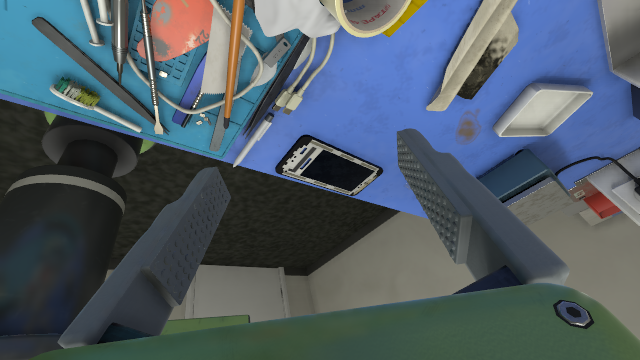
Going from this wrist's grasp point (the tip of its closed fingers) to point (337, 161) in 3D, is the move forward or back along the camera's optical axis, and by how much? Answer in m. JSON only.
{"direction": "forward", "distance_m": 0.225}

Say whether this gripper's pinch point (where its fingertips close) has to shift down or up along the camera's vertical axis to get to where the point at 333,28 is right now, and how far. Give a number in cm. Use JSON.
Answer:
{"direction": "up", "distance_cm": 11.3}

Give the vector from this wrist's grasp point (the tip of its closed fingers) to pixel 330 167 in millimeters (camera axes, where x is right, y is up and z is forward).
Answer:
(22, 10, 231)

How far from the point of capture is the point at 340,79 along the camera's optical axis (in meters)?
0.275

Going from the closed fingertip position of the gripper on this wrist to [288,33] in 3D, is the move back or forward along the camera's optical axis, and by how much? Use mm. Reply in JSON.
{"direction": "forward", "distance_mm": 80}

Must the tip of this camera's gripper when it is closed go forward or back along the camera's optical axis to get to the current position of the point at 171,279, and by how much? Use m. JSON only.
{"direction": "back", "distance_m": 0.053}

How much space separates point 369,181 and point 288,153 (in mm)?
159

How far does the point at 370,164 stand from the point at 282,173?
133mm

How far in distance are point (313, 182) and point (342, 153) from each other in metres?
0.068

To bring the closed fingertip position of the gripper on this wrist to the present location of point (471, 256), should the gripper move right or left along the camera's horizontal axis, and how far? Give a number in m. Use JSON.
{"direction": "right", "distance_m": 0.054}

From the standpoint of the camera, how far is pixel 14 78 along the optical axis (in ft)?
0.671

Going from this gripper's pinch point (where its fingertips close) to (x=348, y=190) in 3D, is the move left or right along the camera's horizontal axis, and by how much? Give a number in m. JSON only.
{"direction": "right", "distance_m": 0.055}

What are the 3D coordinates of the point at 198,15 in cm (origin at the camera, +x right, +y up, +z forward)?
(-9.3, 12.6, 19.8)

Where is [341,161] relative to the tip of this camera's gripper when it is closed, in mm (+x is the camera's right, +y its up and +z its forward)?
(38, 19, 227)

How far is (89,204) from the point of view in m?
0.303

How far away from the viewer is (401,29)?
0.815ft

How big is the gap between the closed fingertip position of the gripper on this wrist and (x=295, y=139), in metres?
0.186

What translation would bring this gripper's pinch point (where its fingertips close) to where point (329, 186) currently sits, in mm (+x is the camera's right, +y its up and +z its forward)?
(22, -18, 267)

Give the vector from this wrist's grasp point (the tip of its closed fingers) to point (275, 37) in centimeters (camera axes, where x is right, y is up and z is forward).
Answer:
(-3.2, 11.6, 7.9)

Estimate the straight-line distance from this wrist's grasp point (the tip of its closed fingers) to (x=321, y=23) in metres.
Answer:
0.132
